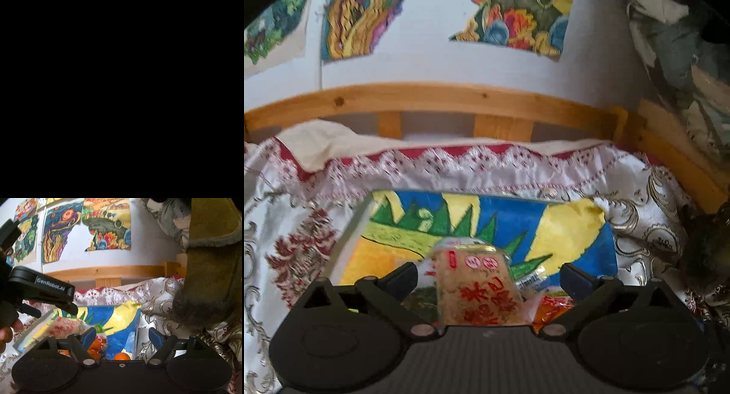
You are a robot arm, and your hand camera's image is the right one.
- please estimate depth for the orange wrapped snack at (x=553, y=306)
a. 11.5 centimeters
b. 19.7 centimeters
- b
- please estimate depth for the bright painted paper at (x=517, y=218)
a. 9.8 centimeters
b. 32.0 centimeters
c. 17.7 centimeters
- b
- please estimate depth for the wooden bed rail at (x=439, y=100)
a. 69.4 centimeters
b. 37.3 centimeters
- b
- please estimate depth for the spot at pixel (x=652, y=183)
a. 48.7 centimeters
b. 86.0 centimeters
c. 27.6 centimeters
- c
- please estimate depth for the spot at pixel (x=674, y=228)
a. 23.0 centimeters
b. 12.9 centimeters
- a
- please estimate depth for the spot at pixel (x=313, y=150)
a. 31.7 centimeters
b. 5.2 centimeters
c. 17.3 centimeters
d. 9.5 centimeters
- a
